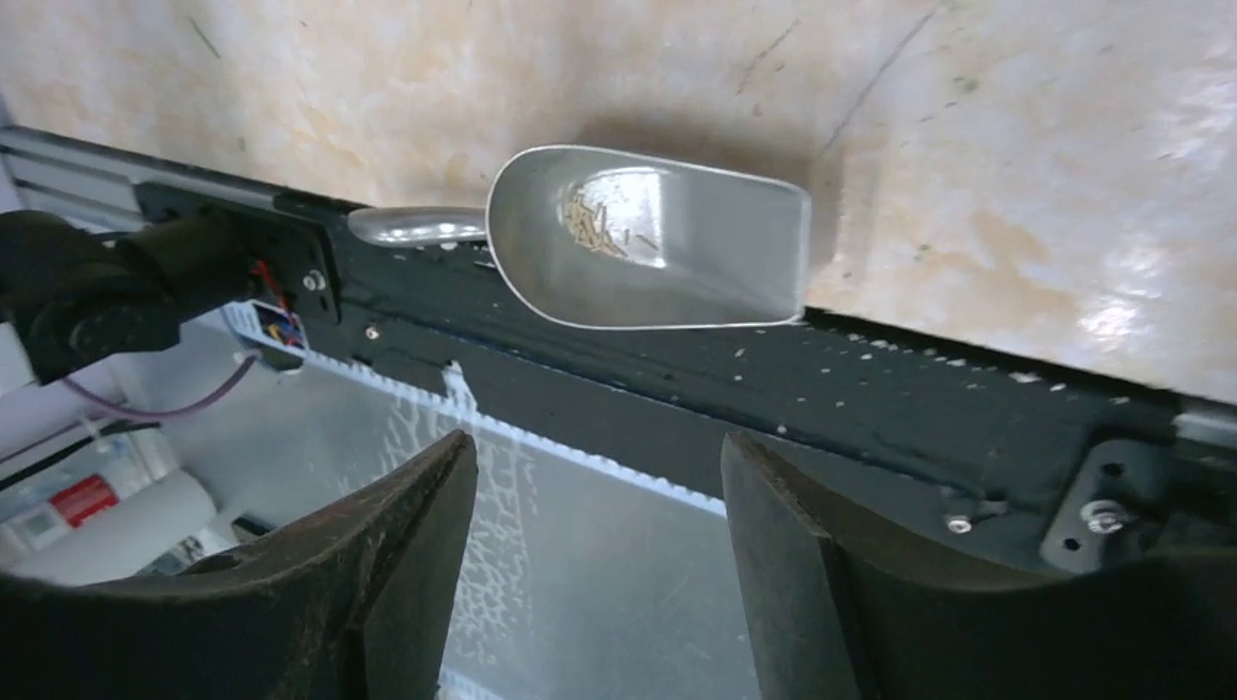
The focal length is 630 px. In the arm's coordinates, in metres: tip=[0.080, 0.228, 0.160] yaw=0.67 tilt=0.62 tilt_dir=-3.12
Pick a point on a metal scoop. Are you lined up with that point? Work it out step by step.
Metal scoop: at (642, 241)
Going straight down, the gripper lands at: (779, 256)
Error right in the image ≈ -0.064 m
Error up in the image ≈ -0.007 m, ignoring height (the point only appears above the landing spot because of the viewpoint)
Image right, in the arm's axes = (cos(yaw), sin(yaw)) = (cos(0.67), sin(0.67)) = (0.784, 0.621)
Image up, in the arm's axes = (-sin(yaw), cos(yaw)) = (-0.621, 0.784)
Move = error right · image right + error up · image up = -0.064 · (0.784, 0.621) + (-0.007) · (-0.621, 0.784) = (-0.046, -0.045) m
Goal = tip + move = (0.080, 0.228) + (-0.046, -0.045) = (0.034, 0.183) m
Length of the move = √((-0.046)² + (-0.045)²) = 0.064 m
Lined up (within 0.02 m)? 0.064 ≥ 0.02, so no
